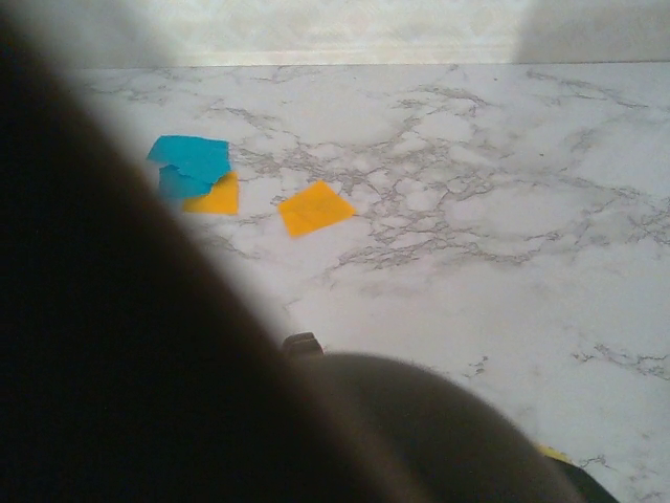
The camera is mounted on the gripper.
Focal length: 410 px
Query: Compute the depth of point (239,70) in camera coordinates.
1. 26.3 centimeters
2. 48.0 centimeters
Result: 2
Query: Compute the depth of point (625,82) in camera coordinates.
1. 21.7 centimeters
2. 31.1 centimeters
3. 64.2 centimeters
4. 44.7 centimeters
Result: 4
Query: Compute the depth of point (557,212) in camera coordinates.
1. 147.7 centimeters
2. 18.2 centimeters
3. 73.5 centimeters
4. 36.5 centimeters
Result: 4
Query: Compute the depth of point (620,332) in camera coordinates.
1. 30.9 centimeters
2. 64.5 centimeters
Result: 1
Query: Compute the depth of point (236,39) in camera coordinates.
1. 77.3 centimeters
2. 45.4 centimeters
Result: 2
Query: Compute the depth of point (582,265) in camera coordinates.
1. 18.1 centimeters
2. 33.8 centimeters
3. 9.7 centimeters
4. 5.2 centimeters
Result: 2
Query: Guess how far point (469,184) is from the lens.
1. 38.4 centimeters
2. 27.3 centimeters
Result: 1
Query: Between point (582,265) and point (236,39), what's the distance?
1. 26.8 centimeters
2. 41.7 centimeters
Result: 2
